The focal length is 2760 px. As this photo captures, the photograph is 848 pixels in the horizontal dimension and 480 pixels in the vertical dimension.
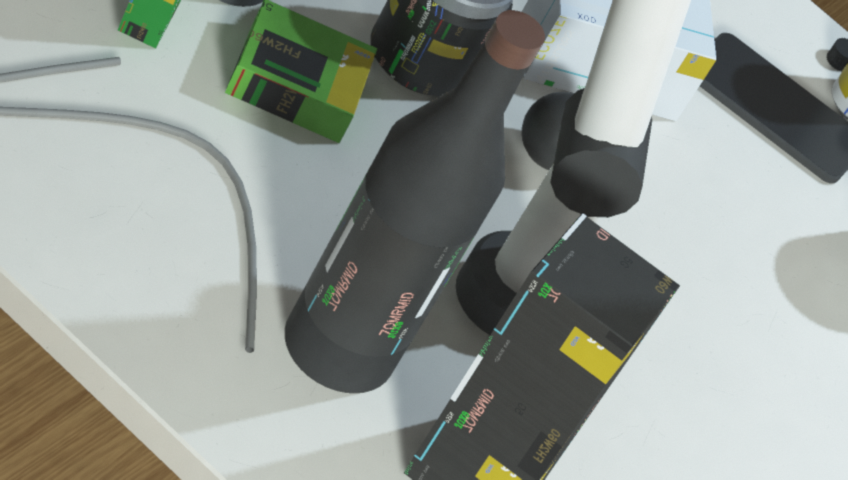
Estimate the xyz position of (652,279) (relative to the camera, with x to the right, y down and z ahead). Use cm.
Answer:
(13.3, 2.3, 161.0)

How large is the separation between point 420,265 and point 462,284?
0.172 m

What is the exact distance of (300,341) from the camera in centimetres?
173.6

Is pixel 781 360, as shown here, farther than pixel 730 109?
No

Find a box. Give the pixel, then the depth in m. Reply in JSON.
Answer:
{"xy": [301, 71], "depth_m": 1.875}

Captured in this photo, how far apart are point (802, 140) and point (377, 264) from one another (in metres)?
0.513

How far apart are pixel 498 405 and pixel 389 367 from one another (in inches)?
4.61

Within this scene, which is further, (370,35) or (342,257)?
(370,35)

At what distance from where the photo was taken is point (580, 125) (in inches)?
67.37

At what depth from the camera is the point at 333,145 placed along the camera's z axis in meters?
1.884

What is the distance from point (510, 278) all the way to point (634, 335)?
24.0cm

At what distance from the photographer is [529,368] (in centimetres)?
161.9

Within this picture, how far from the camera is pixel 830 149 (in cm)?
206.4

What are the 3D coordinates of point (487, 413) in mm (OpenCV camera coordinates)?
(38, 104, 1656)

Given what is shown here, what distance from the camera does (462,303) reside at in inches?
71.82

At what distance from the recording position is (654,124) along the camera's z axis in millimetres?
2021

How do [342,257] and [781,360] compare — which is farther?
[781,360]

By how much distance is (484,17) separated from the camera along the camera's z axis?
6.216 ft
